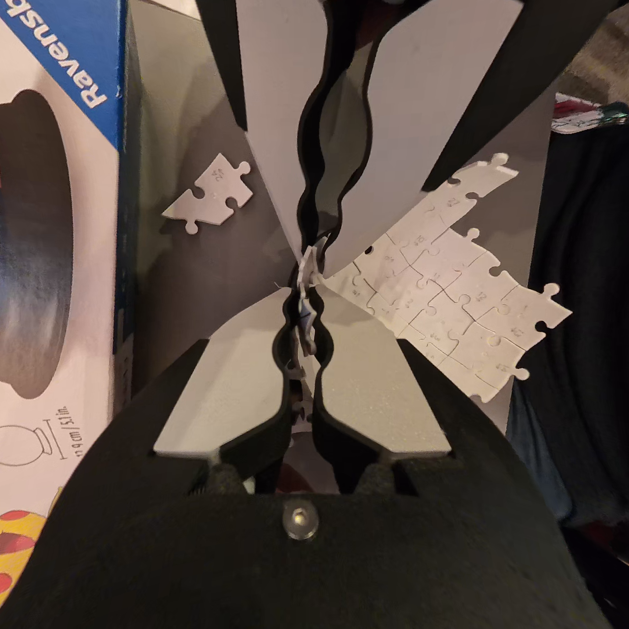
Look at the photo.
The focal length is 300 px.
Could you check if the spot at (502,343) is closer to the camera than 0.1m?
no

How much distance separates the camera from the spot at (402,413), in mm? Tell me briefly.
The spot at (402,413) has a depth from the camera of 72mm.

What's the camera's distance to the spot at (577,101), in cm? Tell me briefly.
Measured from the camera, the spot at (577,101) is 26.6cm away.

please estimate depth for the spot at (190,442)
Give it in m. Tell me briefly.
Seen from the camera, the spot at (190,442) lies at a depth of 0.064m.

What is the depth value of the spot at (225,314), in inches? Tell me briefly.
The camera sees the spot at (225,314) at a depth of 5.9in.

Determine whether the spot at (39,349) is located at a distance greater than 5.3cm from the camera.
yes

